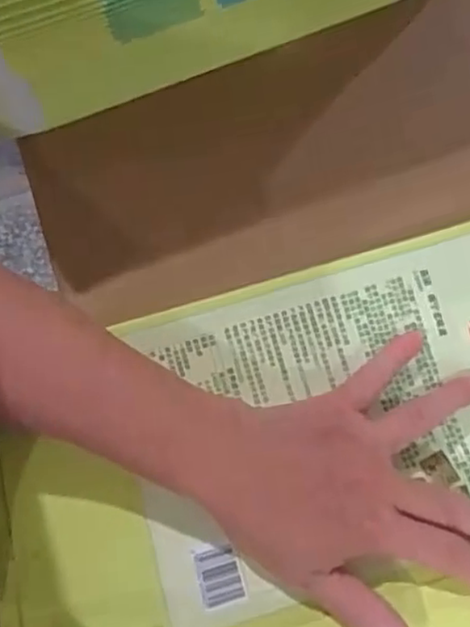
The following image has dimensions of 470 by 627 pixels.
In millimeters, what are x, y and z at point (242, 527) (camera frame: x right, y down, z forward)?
(3, 104, 344)

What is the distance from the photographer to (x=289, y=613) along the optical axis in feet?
1.198

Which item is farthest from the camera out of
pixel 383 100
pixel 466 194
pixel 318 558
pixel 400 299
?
pixel 383 100

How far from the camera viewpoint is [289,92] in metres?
0.453

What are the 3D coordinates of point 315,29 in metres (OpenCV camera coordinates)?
(0.059, -0.210, 0.453)

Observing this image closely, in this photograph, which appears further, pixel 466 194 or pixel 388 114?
pixel 388 114

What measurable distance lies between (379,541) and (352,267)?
0.480 ft

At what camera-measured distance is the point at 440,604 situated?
1.205ft

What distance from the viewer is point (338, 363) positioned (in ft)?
1.298

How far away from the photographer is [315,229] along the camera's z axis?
1.444 feet

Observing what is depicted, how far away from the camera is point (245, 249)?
43.2cm

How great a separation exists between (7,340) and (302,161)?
0.234 m

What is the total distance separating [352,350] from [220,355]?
0.258ft

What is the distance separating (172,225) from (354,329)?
13.3 cm

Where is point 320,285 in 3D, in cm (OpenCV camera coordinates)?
(5.0, -1.9, 39.1)

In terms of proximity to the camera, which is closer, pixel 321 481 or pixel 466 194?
pixel 321 481

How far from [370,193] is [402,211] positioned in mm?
25

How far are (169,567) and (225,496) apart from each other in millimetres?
60

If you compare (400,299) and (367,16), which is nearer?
(400,299)

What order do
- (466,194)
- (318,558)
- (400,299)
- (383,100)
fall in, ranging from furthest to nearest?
(383,100) > (466,194) > (400,299) > (318,558)

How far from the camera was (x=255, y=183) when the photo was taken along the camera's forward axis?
43.7 centimetres

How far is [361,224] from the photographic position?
1.451 feet

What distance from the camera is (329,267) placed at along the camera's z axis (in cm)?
39.2
